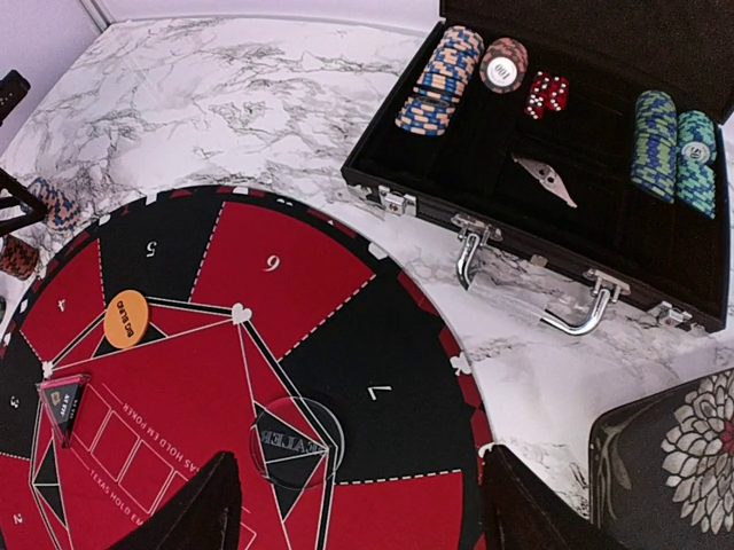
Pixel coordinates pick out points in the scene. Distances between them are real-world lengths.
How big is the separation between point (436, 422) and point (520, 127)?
0.768 ft

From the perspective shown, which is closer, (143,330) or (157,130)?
(143,330)

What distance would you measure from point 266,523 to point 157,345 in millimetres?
152

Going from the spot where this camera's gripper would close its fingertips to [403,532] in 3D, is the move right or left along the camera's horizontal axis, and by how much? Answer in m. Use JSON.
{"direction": "right", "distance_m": 0.027}

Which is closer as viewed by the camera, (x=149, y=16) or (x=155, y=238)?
(x=155, y=238)

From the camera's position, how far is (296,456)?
0.227 metres

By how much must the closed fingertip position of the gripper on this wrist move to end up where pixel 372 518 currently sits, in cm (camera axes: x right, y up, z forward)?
(0.8, -9.8, 11.6)

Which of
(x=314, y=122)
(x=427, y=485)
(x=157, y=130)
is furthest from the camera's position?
(x=157, y=130)

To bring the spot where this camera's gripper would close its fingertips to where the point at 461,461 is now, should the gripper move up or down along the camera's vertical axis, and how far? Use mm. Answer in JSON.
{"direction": "down", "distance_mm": 63}

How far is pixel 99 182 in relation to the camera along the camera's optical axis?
0.355 m

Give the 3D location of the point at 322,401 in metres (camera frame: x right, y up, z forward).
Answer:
(-0.022, -0.082, 0.242)

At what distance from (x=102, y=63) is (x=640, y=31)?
68.3 cm

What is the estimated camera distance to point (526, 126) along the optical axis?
288 mm

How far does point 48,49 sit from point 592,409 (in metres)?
0.885

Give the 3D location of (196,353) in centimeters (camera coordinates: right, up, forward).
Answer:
(-11.6, -5.8, 26.5)

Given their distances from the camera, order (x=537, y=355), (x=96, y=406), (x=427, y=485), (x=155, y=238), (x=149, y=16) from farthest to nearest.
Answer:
(x=149, y=16) > (x=155, y=238) > (x=96, y=406) > (x=537, y=355) > (x=427, y=485)

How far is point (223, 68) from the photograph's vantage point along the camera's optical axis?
391 millimetres

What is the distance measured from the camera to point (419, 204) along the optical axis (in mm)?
262

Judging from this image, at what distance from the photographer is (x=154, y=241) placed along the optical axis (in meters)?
0.309

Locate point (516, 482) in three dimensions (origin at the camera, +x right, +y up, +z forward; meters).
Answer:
(0.034, -0.045, 0.072)

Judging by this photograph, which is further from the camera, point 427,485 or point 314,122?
point 314,122

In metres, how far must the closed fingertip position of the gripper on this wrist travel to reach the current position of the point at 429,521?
0.154

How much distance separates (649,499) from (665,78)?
34.2 centimetres

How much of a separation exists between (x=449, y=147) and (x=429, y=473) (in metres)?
0.227

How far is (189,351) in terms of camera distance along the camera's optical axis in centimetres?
26.7

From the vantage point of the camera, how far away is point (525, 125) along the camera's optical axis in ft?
0.948

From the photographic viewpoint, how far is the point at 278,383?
0.250 meters
